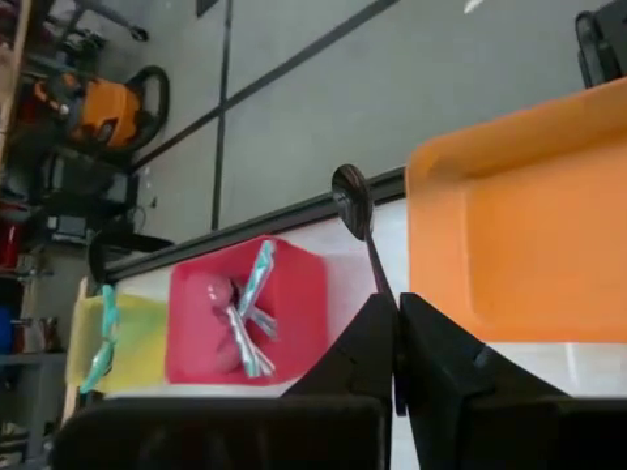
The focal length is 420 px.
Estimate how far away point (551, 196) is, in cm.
27.6
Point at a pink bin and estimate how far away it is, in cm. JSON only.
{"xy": [291, 299], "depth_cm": 35.8}
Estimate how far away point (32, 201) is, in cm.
262.5
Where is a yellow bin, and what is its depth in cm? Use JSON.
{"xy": [135, 372], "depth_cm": 54.4}
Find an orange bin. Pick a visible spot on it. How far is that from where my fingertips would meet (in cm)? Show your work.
Where the fingertips would meet: at (391, 309), depth ≈ 10.9 cm
Orange bin: at (588, 201), depth ≈ 26.2 cm
Ahead = object depth - fingertip depth = 26.2 - 10.9 = 15.3 cm
Right of the fingertips ≈ 13.8 cm
Down from the fingertips ≈ -4.1 cm
Total distance = √(ahead² + right² + down²) = √(15.3² + 13.8² + (-4.1)²) = 21.0 cm
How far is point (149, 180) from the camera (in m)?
2.843
